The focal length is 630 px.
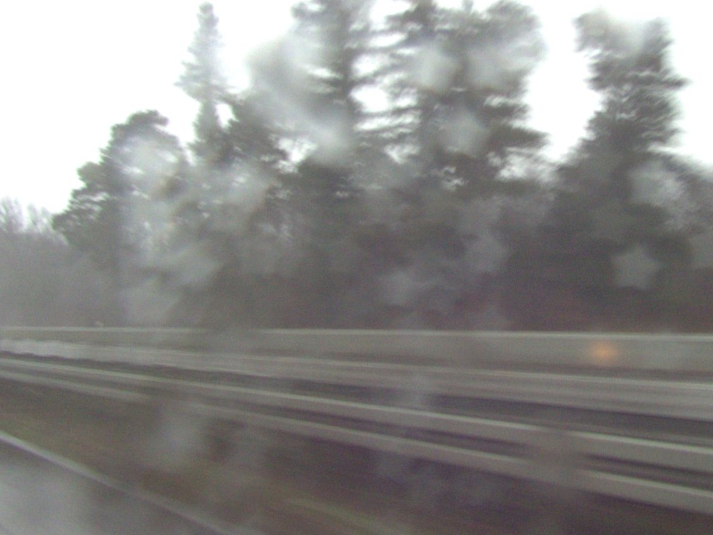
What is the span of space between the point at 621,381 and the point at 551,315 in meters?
0.58

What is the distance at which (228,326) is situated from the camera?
2231 inches

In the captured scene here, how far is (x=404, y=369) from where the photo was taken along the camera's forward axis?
451 cm

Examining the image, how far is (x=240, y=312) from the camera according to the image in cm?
5451

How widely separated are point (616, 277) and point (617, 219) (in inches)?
111

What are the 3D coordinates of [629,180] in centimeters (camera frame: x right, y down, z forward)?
(1378, -428, 3067)

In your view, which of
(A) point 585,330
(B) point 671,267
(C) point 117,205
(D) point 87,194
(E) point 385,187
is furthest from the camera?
(D) point 87,194

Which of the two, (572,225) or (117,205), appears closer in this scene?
(572,225)

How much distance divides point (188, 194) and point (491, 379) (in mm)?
61561

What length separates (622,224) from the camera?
28614mm

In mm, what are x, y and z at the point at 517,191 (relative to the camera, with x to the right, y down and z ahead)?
(8199, -3754, 31580)

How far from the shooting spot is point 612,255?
30104 millimetres

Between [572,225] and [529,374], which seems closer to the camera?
[529,374]

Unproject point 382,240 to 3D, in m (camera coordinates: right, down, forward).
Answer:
(1.69, -1.54, 38.21)

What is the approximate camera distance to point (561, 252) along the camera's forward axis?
3169 cm

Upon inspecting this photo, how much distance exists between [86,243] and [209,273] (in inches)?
954

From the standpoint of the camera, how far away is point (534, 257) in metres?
31.9

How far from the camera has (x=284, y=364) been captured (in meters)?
5.70

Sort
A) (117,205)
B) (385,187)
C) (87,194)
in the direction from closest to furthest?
1. (385,187)
2. (117,205)
3. (87,194)

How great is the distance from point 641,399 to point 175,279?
2412 inches

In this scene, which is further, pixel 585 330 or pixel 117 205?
pixel 117 205

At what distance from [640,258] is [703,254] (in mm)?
3024

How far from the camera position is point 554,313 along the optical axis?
365 cm
